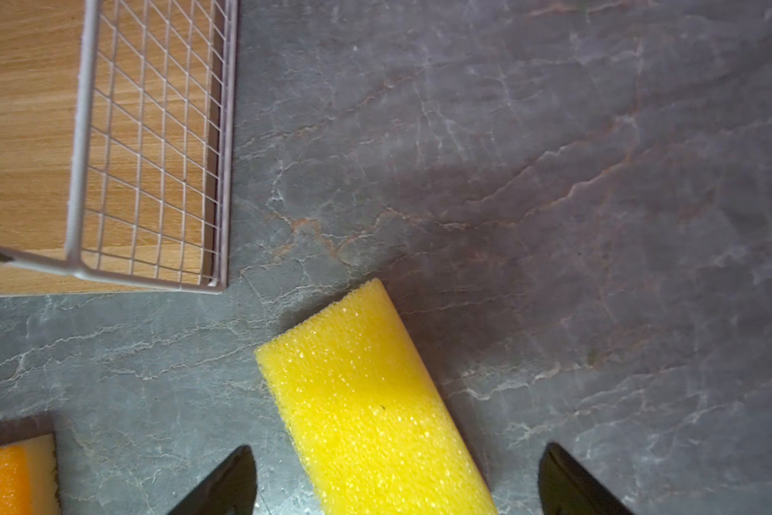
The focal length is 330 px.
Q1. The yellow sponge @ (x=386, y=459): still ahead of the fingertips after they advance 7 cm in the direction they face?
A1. No.

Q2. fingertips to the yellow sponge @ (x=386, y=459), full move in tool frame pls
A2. Left 0.1 cm; down 4.0 cm; forward 3.2 cm.

